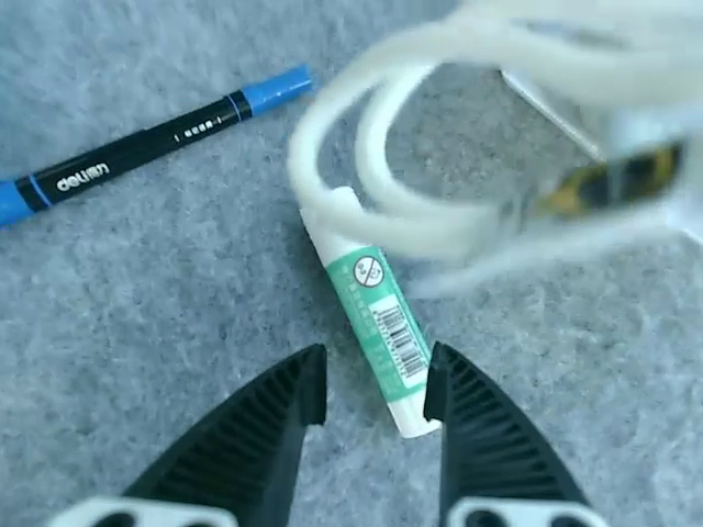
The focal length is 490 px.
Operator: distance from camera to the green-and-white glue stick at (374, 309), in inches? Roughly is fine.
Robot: 6
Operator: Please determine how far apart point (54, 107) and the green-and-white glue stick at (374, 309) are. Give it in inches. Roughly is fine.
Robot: 5
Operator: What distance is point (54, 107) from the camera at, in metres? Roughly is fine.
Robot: 0.16
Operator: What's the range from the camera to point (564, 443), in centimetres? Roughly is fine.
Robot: 17
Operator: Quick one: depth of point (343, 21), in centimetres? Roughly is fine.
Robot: 19
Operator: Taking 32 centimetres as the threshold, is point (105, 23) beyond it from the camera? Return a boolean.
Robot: false
